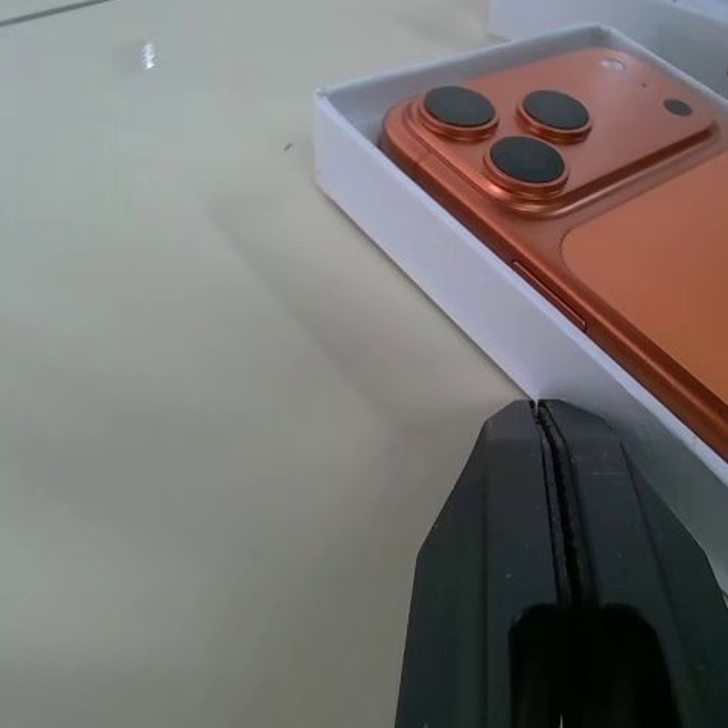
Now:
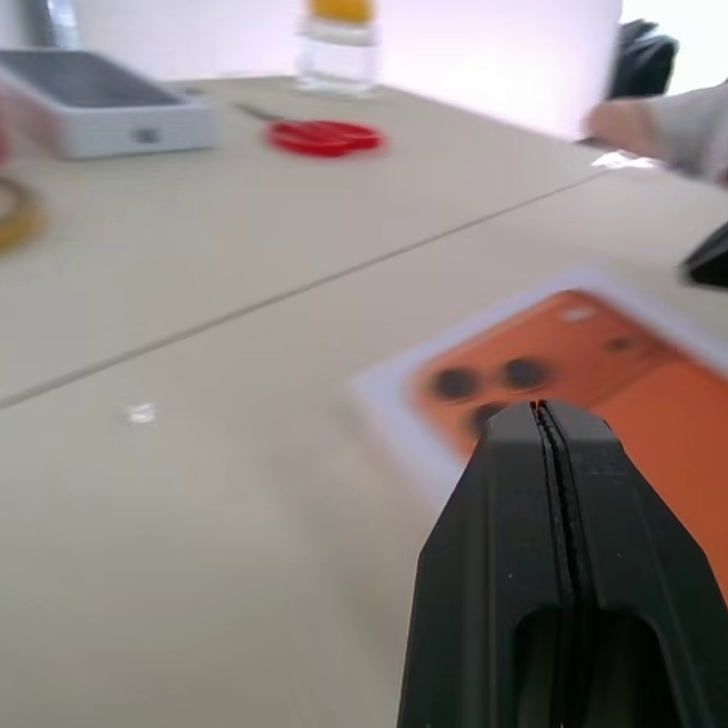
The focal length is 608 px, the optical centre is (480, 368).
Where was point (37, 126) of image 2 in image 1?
out of view
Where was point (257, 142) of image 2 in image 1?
out of view
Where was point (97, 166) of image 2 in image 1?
out of view
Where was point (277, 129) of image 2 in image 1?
out of view
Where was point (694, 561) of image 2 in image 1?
on the gripper
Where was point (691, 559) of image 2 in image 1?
on the gripper
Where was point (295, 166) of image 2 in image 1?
out of view
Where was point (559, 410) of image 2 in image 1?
on the gripper
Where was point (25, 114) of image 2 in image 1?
out of view
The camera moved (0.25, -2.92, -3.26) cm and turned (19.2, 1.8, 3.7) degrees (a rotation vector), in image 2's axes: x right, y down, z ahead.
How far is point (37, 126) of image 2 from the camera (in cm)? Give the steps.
In image 1: out of view, so can't triangulate
Depth by eye ≈ 37.0 cm
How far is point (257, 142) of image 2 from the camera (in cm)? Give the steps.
In image 1: out of view, so can't triangulate
Depth by eye ≈ 44.7 cm
